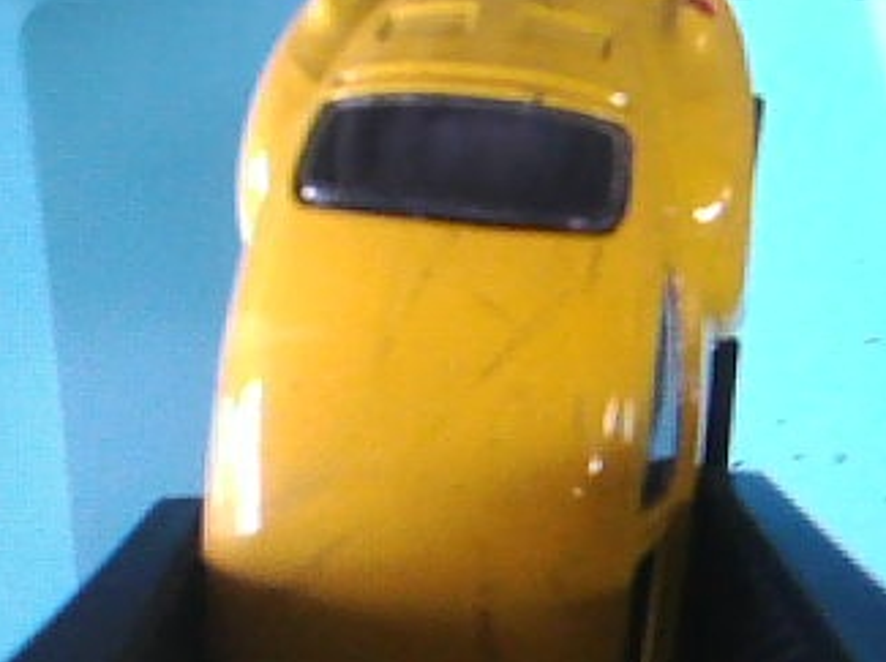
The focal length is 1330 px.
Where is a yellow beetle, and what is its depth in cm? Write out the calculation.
Pixel: (497, 164)
Edge pixels: (216, 401), (702, 446)
Apparent size = √((702 - 216)² + (446 - 401)²) = 488 px
True size ≈ 3.8 cm
Depth = focal length × true size / apparent size = 1330 × 3.8 / 488 = 10.4 cm
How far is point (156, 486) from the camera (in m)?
0.34
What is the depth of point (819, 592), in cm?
8.9
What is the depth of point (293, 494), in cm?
9.6
